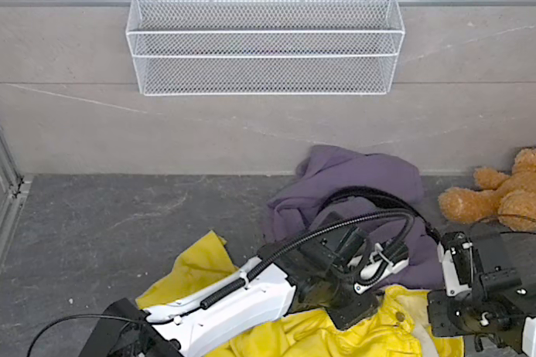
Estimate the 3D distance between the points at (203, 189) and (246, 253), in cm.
20.0
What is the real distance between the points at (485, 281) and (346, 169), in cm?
56.3
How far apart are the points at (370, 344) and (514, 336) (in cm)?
30.0
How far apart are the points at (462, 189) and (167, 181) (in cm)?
61.2
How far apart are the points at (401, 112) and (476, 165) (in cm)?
22.9
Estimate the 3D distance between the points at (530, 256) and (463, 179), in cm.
22.3
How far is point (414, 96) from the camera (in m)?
1.11
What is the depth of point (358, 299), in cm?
79.9
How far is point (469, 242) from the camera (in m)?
0.70
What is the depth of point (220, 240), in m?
1.10
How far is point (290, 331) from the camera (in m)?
0.92
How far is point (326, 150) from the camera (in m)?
1.20
